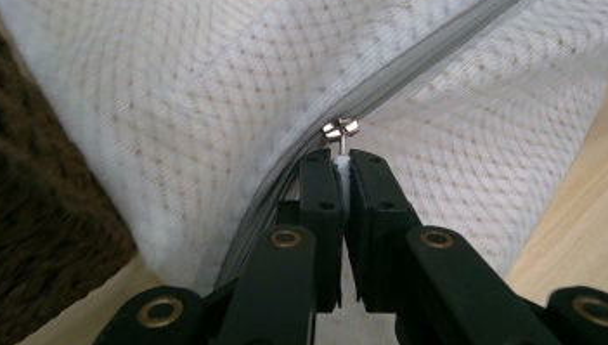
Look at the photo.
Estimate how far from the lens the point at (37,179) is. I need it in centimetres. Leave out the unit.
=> 7.0
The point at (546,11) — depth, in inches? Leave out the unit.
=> 5.9
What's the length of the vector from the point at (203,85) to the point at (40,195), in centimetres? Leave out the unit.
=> 7.0
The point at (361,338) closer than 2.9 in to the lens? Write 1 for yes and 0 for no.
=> 0
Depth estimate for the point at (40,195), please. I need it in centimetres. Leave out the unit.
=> 7.1
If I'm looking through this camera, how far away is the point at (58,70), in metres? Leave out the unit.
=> 0.147
